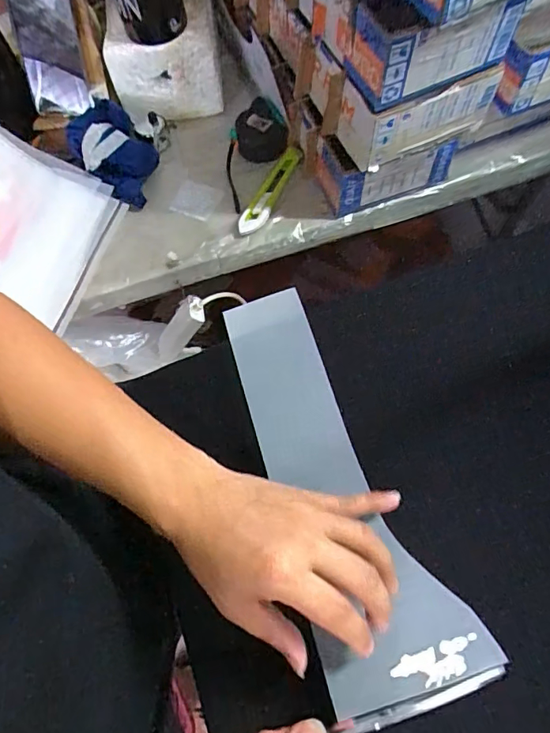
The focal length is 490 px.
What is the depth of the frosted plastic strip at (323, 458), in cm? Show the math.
Edge pixels: (276, 294), (430, 710)
Physical size across the view ≈ 35.7 cm
Apparent size = sqrt((430 - 276)^2 + (710 - 294)^2) = 444 px
Distance from the camera = focal length * physical size / apparent size = 490 * 35.7 / 444 = 39.4 cm
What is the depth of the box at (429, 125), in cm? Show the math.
Edge pixels: (337, 125), (488, 111)
Physical size across the view ≈ 16.5 cm
Apparent size = sqrt((488 - 337)^2 + (125 - 111)^2) = 152 px
Distance from the camera = focal length * physical size / apparent size = 490 * 16.5 / 152 = 53.2 cm
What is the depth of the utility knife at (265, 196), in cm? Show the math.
Edge pixels: (299, 148), (241, 236)
Physical size across the view ≈ 13.6 cm
Apparent size = sqrt((299 - 241)^2 + (236 - 148)^2) = 105 px
Distance from the camera = focal length * physical size / apparent size = 490 * 13.6 / 105 = 63.5 cm
